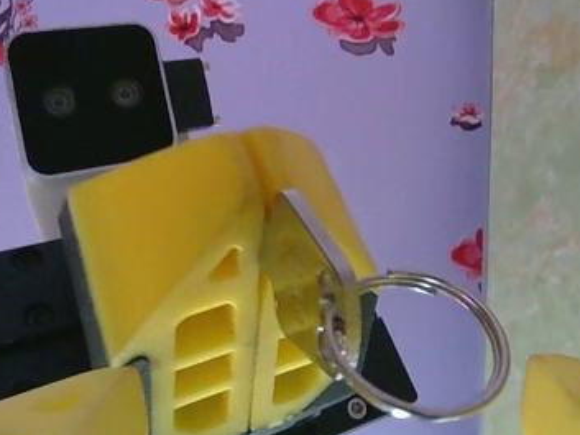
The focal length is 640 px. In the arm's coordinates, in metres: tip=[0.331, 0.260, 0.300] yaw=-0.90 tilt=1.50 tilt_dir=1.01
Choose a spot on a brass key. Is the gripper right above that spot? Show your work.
Brass key: pixel (313, 268)
Spot straight below the gripper: right of the picture
Offset right in the picture ≈ 0.007 m, after correcting for the viewing angle (in raw pixels, the point is left of the landing spot)
Offset up in the picture ≈ 0.016 m
Picture right, in the arm's axes = (cos(yaw), sin(yaw)) = (cos(-0.90), sin(-0.90)) = (0.622, -0.783)
Picture up, in the arm's axes = (-sin(yaw), cos(yaw)) = (0.783, 0.622)
Move = offset right × picture right + offset up × picture up = 0.007 × (0.622, -0.783) + 0.016 × (0.783, 0.622) = (0.017, 0.004) m
Goal = tip + move = (0.331, 0.260) + (0.017, 0.004) = (0.348, 0.264) m
Length of the move = √(0.017² + 0.004²) = 0.017 m
Lined up (within 0.02 m)? 0.017 < 0.02, so yes
